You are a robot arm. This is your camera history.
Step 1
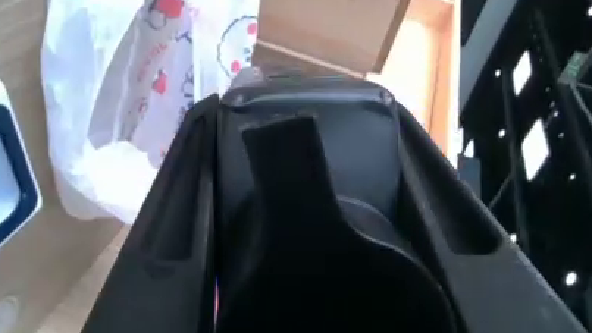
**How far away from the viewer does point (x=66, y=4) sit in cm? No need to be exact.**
33 centimeters.

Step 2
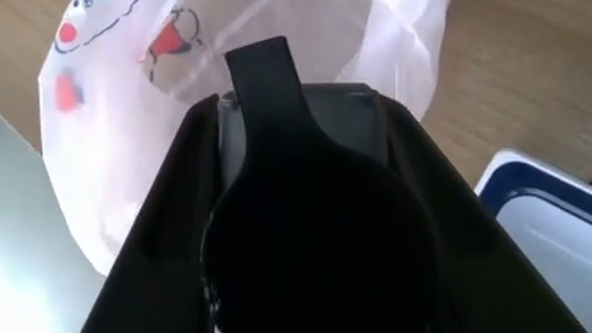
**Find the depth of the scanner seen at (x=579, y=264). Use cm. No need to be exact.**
22 centimeters.

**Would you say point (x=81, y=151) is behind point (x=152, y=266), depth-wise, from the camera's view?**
Yes.

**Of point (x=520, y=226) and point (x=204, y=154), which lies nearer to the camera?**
Point (x=204, y=154).

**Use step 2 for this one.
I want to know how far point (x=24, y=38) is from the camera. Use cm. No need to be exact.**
47 centimeters.

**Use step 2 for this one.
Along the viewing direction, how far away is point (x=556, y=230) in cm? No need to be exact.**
22 centimeters.

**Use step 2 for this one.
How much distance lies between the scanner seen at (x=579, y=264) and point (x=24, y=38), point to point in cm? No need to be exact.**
51 centimeters.

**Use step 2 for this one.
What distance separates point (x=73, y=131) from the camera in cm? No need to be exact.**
30 centimeters.

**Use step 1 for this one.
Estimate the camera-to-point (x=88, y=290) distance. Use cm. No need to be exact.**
57 centimeters.

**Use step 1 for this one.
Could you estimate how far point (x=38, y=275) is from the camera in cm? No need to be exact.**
49 centimeters.

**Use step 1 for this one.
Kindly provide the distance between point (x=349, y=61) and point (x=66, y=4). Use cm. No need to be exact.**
56 centimeters.

